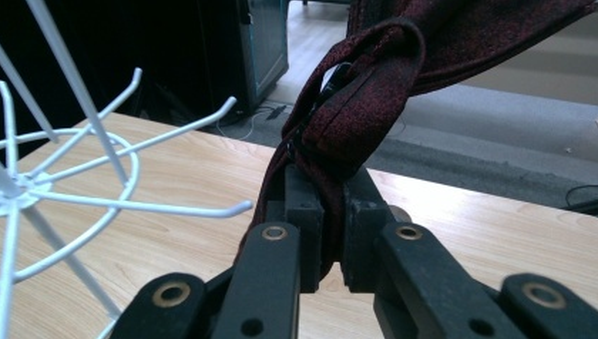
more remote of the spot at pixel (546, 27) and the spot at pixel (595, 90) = spot at pixel (595, 90)
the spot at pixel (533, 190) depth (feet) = 4.3
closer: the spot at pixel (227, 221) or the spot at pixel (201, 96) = spot at pixel (227, 221)
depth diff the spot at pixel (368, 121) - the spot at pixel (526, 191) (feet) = -4.0
